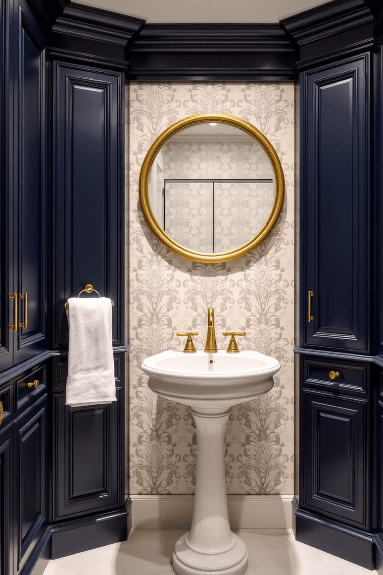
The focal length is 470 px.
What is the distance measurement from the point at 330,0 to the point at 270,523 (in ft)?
8.09

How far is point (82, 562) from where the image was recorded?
205 cm

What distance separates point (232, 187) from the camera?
235 cm

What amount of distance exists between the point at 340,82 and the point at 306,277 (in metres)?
0.90

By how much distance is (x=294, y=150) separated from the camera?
2355 mm

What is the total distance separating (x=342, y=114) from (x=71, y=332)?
5.11 ft

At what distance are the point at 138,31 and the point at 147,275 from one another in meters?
1.16

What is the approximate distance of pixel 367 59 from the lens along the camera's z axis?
2.03 meters

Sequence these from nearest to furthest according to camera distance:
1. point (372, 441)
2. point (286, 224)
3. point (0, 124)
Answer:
point (0, 124) < point (372, 441) < point (286, 224)

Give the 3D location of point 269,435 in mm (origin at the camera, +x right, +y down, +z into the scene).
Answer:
(398, 752, 2354)

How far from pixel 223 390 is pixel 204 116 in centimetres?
137

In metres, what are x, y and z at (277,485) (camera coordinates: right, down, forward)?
(0.44, 1.01, 2.35)

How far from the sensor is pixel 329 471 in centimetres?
212

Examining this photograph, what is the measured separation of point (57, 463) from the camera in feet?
6.84

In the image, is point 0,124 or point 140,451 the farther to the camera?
point 140,451

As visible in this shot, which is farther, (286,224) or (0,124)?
(286,224)

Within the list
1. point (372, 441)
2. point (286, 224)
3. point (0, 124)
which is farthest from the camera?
point (286, 224)

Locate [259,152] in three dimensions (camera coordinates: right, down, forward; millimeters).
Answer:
(341, -672, 2344)

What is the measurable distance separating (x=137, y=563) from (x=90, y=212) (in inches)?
62.3

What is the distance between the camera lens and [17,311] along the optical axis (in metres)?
1.71

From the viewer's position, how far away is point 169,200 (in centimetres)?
236

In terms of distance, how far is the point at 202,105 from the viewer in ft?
7.78

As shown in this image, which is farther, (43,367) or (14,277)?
(43,367)
